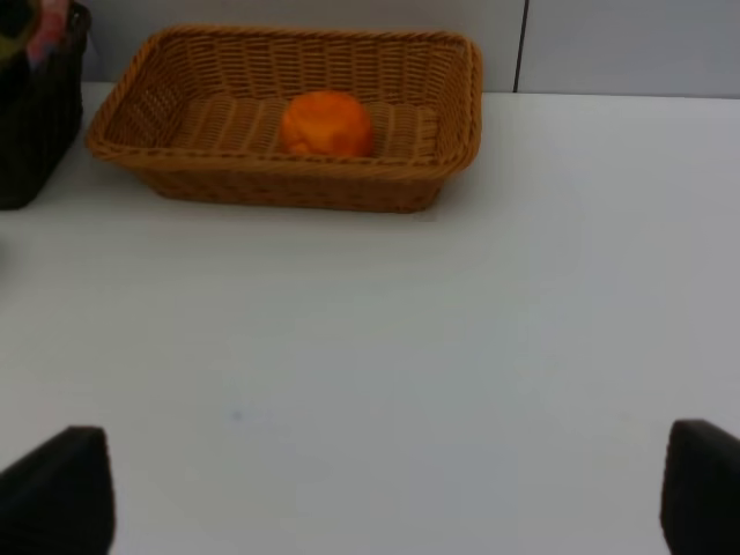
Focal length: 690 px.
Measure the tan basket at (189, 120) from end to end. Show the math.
Physical size ≈ 29.4 cm
Edges: (98, 112), (480, 124)
Apparent size = √((480 - 98)² + (124 - 112)²) = 382 px
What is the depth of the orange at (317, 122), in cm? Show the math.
Physical size ≈ 7.0 cm
Edges: (283, 121), (371, 124)
Apparent size = √((371 - 283)² + (124 - 121)²) = 88 px
Depth = focal length · physical size / apparent size = 690 · 7.0 / 88 = 54.9 cm
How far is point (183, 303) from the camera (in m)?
0.50
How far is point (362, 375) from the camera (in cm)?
45.4
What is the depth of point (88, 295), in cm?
50.8
